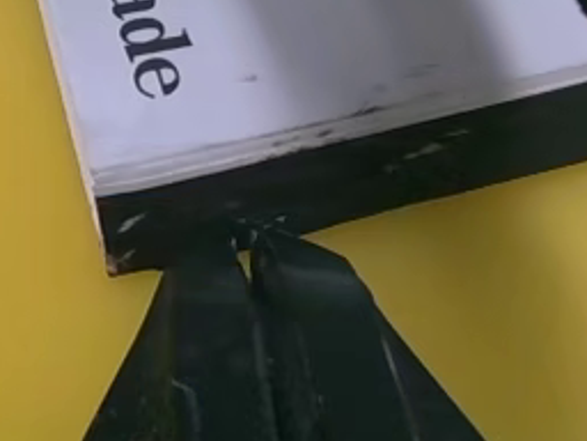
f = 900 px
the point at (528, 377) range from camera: 10.2 cm
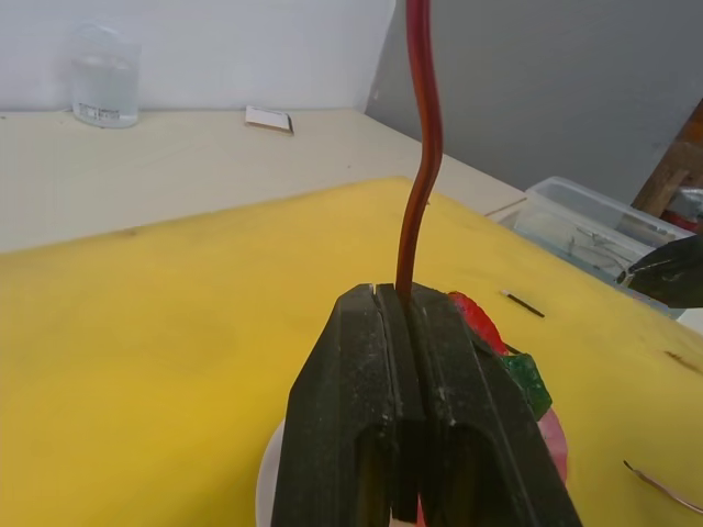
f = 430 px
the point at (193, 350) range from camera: 23.9 cm
